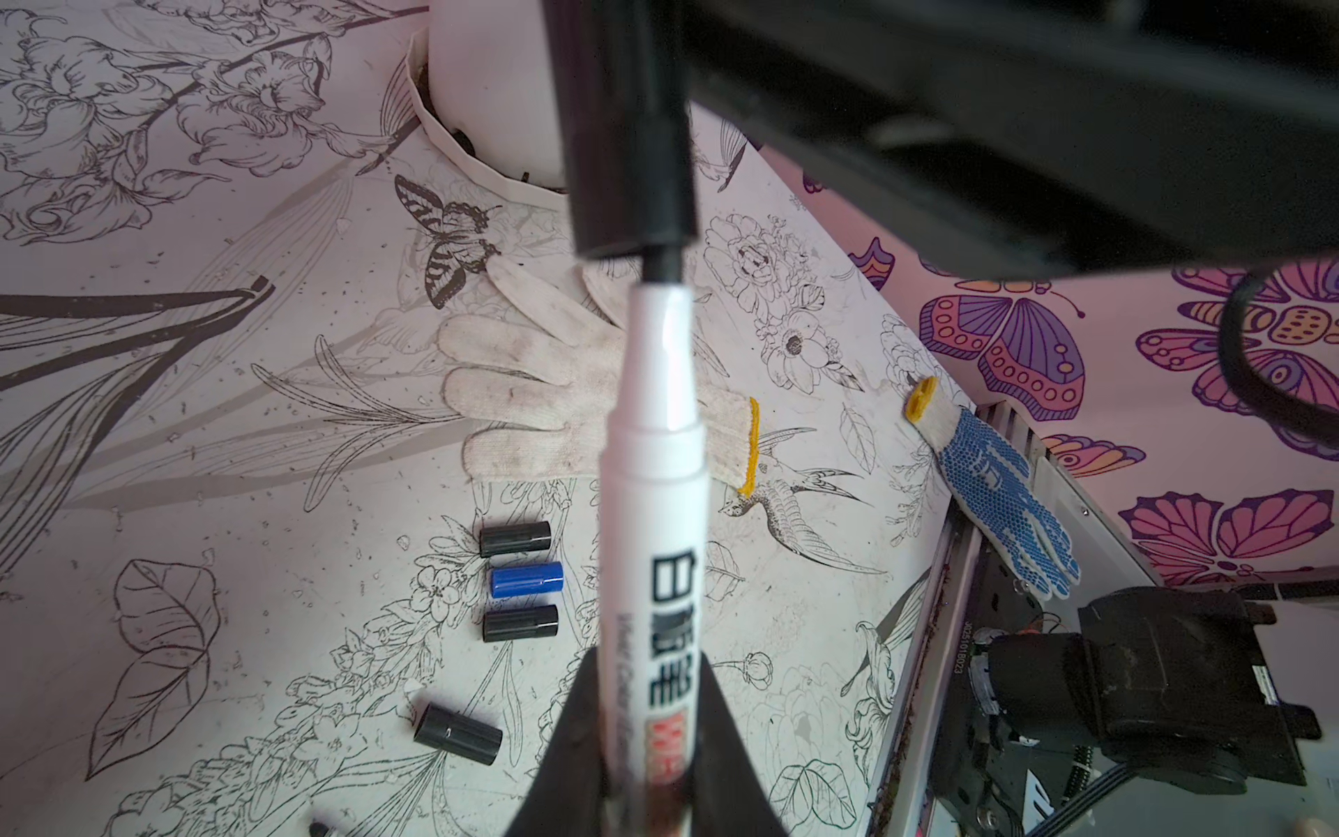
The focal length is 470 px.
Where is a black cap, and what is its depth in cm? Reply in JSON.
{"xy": [443, 730], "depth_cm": 19.4}
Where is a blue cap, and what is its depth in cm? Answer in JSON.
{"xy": [527, 579], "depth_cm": 22.9}
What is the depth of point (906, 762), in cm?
30.1
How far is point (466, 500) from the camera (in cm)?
24.2
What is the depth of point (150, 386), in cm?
20.1
